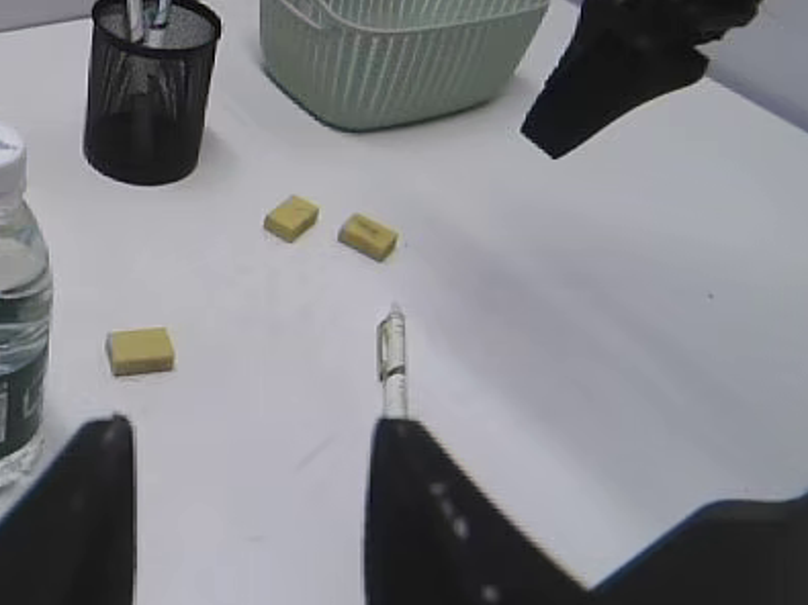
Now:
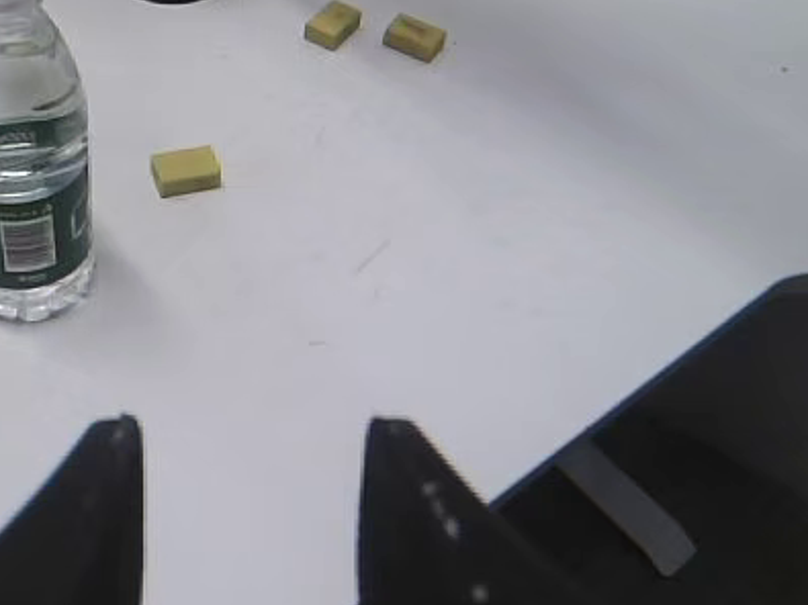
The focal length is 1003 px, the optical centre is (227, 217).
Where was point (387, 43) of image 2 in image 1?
[342, 240]
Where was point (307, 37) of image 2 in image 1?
[267, 228]
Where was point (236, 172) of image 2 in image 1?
[188, 356]
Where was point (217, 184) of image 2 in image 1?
[170, 367]
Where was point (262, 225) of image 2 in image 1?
[212, 412]
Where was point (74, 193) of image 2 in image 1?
[31, 372]
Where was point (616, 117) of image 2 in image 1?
[554, 329]
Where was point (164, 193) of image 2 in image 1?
[117, 372]
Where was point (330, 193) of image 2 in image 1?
[279, 383]
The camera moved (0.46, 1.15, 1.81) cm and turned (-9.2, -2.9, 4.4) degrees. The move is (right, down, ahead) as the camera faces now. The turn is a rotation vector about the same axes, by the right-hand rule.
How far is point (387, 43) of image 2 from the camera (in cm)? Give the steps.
In image 1: (342, 240)
Lens distortion: small
With the camera's turn undone = (342, 240) rotated by (9.2, 2.9, -4.4) degrees = (390, 67)
Shift in y = 67 − 43 = 24 px
Pixels from centre = 67 − 217 = -150 px
Depth = (focal length × move down − pixels from centre × move ahead) ÷ shift = (1003 × 1.15 − (-150) × 1.81) ÷ 24 = (1153.45 − (-271.5)) ÷ 24 = 1424.95 ÷ 24 = 59.4 cm
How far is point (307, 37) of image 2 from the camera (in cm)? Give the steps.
In image 1: (267, 228)
Lens distortion: small
With the camera's turn undone = (267, 228) rotated by (9.2, 2.9, -4.4) degrees = (313, 61)
Shift in y = 61 − 37 = 24 px
Pixels from centre = 61 − 217 = -156 px
Depth = (focal length × move down − pixels from centre × move ahead) ÷ shift = (1003 × 1.15 − (-156) × 1.81) ÷ 24 = (1153.45 − (-282.36)) ÷ 24 = 1435.81 ÷ 24 = 59.8 cm
